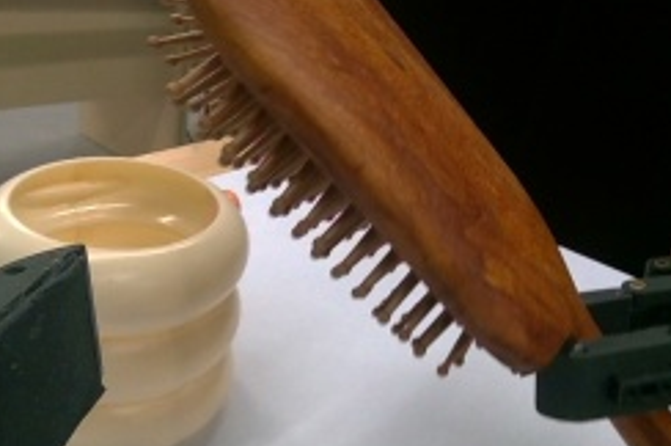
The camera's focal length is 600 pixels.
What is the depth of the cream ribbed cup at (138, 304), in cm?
25.9
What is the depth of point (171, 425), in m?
0.245
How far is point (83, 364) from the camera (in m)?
0.085
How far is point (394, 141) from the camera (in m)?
0.136
